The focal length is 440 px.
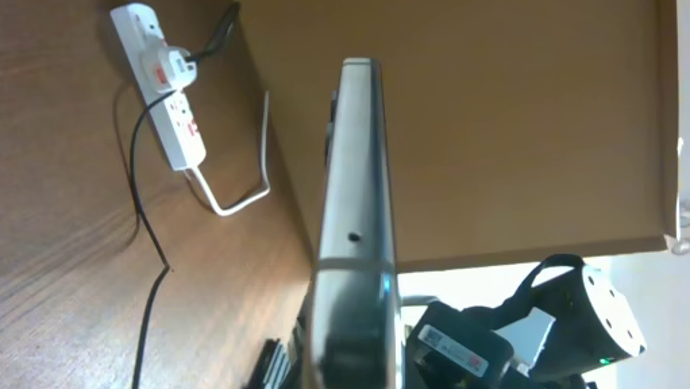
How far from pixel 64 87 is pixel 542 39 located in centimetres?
77.7

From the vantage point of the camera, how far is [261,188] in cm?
85.4

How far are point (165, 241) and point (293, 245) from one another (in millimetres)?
438

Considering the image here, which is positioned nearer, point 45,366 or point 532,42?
point 45,366

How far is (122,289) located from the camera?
0.464 metres

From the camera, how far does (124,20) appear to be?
1.723 ft

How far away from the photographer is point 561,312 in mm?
236

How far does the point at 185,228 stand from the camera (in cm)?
59.1

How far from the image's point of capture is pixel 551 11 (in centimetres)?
79.9

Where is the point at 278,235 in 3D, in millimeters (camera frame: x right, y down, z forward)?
(-133, 83, 893)

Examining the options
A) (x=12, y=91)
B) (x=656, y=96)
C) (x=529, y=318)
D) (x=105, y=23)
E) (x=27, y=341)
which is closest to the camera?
(x=529, y=318)

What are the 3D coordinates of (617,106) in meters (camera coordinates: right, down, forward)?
(0.536, -0.174, 0.833)

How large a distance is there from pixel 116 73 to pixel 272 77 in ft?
1.494

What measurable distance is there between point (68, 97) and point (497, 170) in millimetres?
763

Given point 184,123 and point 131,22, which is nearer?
point 131,22

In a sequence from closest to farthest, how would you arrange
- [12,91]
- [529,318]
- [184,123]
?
[529,318]
[12,91]
[184,123]

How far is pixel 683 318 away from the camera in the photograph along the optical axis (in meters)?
2.728

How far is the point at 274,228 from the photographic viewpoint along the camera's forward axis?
2.879 feet

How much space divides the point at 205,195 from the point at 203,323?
0.183m

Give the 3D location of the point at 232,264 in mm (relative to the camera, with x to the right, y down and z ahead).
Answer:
(-176, 109, 698)

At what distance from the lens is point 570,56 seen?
2.681 ft

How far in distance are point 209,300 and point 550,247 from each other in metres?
0.725

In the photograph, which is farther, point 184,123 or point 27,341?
point 184,123
